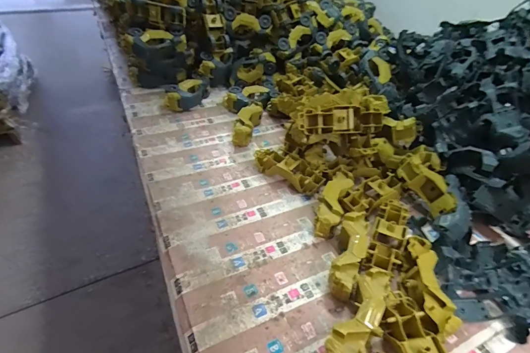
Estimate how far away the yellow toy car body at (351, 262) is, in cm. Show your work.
Endpoints: (360, 212), (338, 300)
Physical size ≈ 15.7 cm
Size in the image = sqrt((360 - 338)^2 + (300 - 212)^2) = 91 px
Focal length ≈ 310 px
Distance = focal length * physical size / size in the image = 310 * 15.7 / 91 = 53.5 cm
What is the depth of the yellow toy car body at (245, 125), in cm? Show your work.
Endpoints: (253, 103), (239, 147)
Physical size ≈ 12.7 cm
Size in the image = sqrt((253 - 239)^2 + (147 - 103)^2) = 46 px
Distance = focal length * physical size / size in the image = 310 * 12.7 / 46 = 85.6 cm
